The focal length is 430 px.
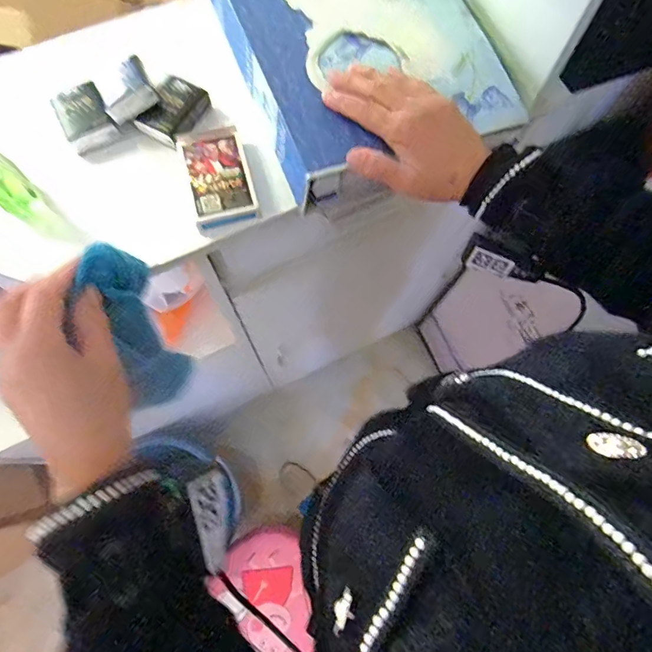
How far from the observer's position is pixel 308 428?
1277 mm

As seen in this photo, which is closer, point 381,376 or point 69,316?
point 69,316

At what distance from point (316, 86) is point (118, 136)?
8.07 inches

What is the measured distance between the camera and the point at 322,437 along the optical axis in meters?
1.282

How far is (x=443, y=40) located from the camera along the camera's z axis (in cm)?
42.8

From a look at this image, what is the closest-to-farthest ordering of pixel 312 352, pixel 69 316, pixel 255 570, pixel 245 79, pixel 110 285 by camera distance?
pixel 69 316
pixel 110 285
pixel 245 79
pixel 255 570
pixel 312 352

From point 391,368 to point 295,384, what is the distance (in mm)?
297

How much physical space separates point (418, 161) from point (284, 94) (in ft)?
0.450

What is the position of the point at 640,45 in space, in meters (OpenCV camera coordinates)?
(0.321, -0.286, 0.441)

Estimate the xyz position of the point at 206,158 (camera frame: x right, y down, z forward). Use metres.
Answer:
(-0.113, -0.158, 0.409)

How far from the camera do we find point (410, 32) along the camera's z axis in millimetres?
428

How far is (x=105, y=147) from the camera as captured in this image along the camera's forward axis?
0.437 metres

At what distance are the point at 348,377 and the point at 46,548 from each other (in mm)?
1056

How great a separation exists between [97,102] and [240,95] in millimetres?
141

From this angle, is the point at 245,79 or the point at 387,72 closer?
the point at 387,72

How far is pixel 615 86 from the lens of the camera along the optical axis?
482mm

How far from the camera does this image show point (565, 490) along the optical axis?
182 mm

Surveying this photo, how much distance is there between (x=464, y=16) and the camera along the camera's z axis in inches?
17.66

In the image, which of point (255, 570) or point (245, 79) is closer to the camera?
point (245, 79)

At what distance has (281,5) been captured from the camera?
43.1cm

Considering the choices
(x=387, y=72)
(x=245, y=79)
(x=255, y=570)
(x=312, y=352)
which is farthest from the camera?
(x=312, y=352)

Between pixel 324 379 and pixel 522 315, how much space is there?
618mm

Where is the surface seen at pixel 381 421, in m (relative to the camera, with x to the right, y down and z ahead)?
(0.051, 0.087, 0.397)
